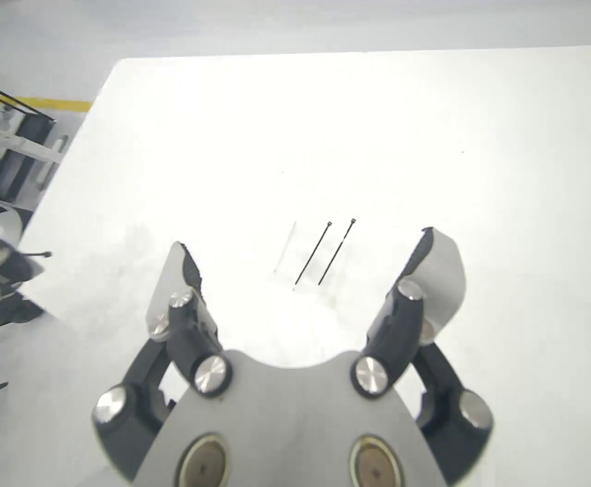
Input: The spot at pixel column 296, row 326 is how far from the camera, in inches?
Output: It's about 10.6 inches away.
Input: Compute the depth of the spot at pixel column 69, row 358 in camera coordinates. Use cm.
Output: 34.8 centimeters.
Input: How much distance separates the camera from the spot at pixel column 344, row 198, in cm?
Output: The camera is 29.0 centimeters from the spot at pixel column 344, row 198.
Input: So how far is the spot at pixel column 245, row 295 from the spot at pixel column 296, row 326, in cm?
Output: Just about 8.4 centimeters.
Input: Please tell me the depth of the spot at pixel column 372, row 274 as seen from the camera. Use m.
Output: That's 0.261 meters.
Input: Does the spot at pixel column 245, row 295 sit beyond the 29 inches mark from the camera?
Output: No.
